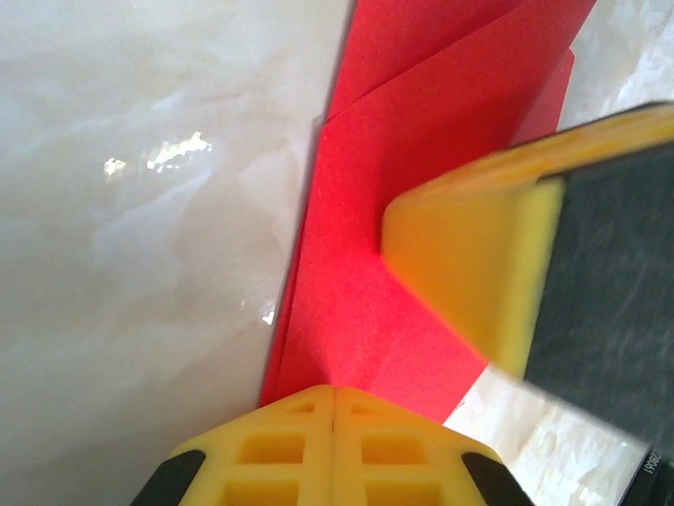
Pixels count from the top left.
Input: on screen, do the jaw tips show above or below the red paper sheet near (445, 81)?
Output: below
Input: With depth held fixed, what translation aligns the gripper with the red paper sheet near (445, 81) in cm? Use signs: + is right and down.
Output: +2.7, -6.6
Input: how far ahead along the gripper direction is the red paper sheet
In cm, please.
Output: 4.0
